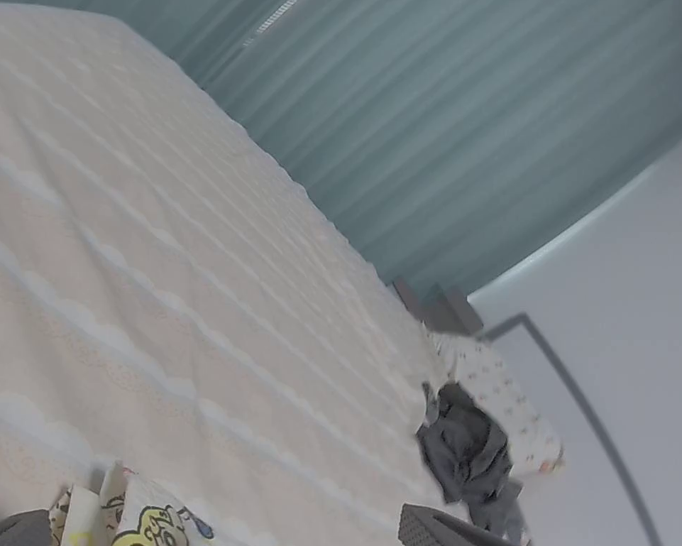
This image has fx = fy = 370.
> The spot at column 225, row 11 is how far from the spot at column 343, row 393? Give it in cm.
129.0 centimeters
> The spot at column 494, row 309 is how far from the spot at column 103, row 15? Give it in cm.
202.9 centimeters
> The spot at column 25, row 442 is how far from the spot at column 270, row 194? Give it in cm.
73.7 centimeters
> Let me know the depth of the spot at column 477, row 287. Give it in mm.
2126 millimeters
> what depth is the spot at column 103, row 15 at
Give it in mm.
743 millimeters
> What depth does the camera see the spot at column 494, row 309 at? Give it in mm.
1957 millimeters
